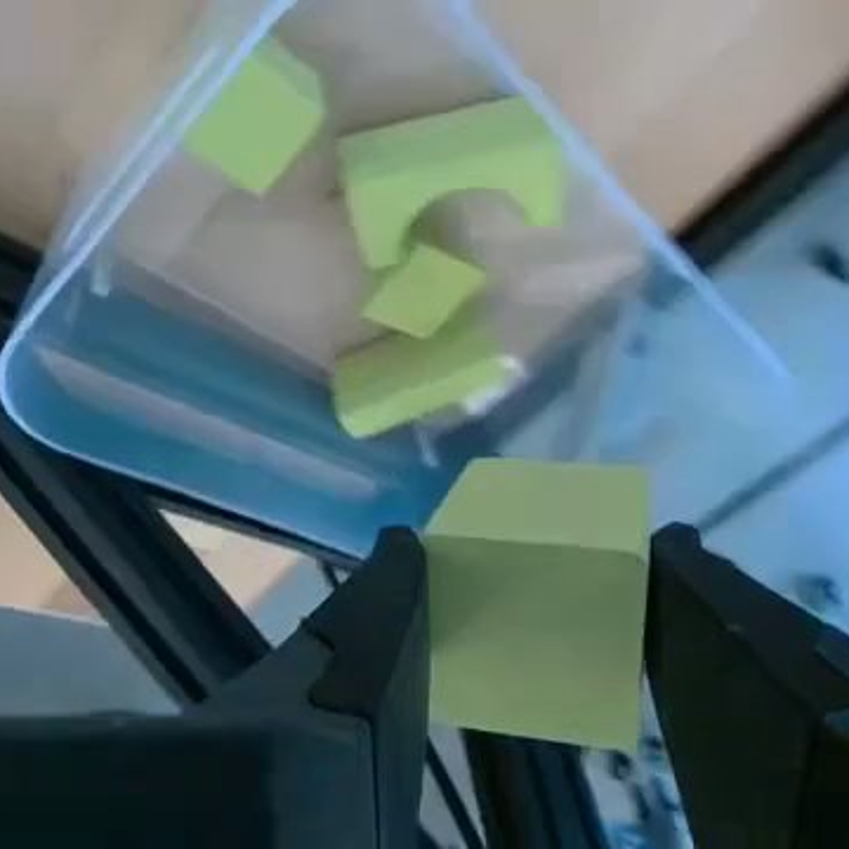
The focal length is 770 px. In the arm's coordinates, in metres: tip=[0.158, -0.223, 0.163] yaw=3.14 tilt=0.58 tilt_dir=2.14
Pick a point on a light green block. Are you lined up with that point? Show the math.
Light green block: pixel (536, 600)
Where the gripper would land: (524, 566)
Error right in the image ~ -0.004 m
Error up in the image ~ 0.013 m (measured parallel to the ground, though from here the point appears below the landing spot)
Image right, in the arm's axes = (cos(yaw), sin(yaw)) = (cos(3.14), sin(3.14)) = (-1.000, 0.002)
Image up, in the arm's axes = (-sin(yaw), cos(yaw)) = (-0.002, -1.000)
Move = error right * image right + error up * image up = -0.004 * (-1.000, 0.002) + 0.013 * (-0.002, -1.000) = (0.004, -0.013) m
New position = tip + move = (0.158, -0.223) + (0.004, -0.013) = (0.162, -0.236) m
Distance to move = sqrt(0.004**2 + (-0.013)**2) = 0.014 m
Lined up (within 0.02 m)? 0.014 < 0.02, so yes
